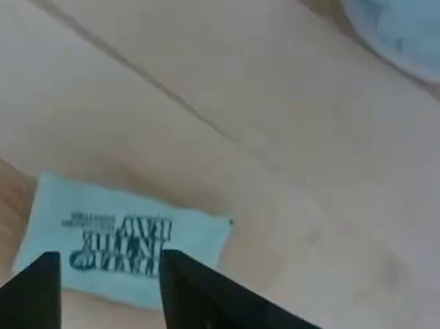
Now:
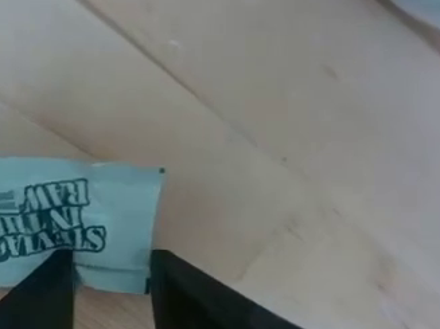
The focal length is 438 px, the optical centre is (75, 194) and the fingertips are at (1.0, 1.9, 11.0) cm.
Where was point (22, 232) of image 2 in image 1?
[110, 251]
